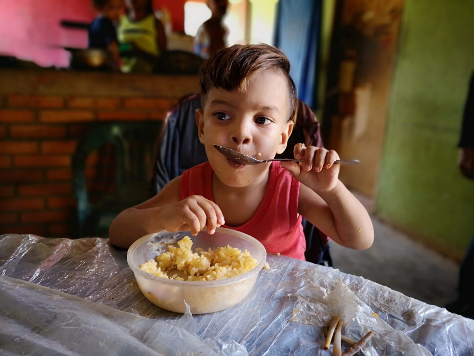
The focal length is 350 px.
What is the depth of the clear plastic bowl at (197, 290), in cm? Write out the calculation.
Edge pixels: (128, 264), (267, 255)
Physical span ≈ 28.8 cm
Apparent span = sqrt((267 - 128)^2 + (264 - 255)^2) = 139 px
Distance from the camera = focal length * physical span / apparent span = 350 * 28.8 / 139 = 72.5 cm
